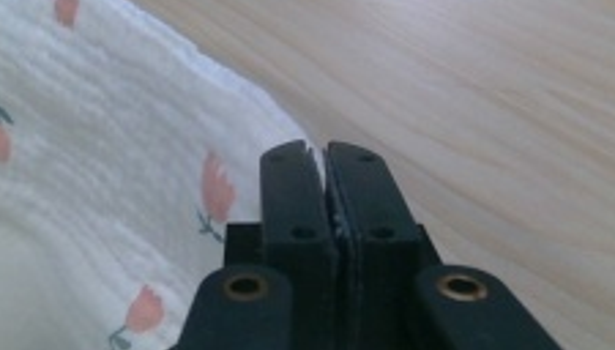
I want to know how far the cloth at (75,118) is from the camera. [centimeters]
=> The camera is 20.8 cm from the cloth at (75,118).
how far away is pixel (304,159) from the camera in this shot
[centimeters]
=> Pixel (304,159) sits about 10.5 cm away.
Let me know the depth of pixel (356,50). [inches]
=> About 11.2 in.
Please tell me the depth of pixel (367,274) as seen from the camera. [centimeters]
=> Maybe 7.9 cm.
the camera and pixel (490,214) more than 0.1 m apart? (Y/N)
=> Y
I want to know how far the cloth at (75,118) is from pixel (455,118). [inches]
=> That's roughly 6.0 in.
